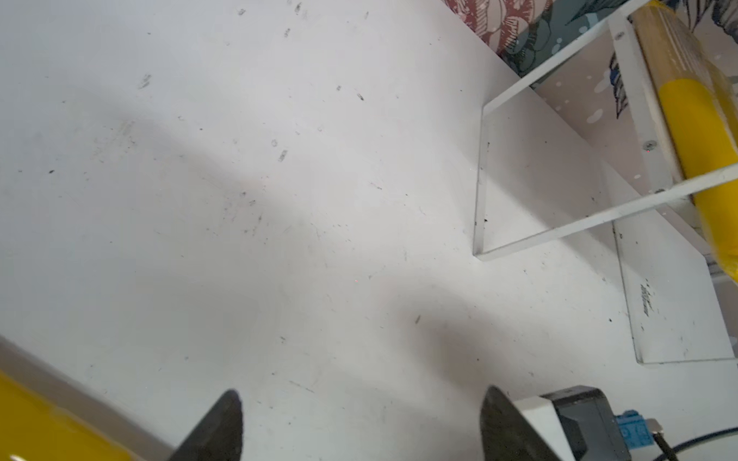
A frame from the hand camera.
Q1. Give me the depth of pixel 370,381. Give it in cm. Just the number.
A1. 26

Q2. how far pixel 323,56 from pixel 147,392
Give it in cm. Just the number.
A2. 27

Q3. Where along the depth axis is pixel 9,407, counting from the camera in cm? Just the number.
A3. 15

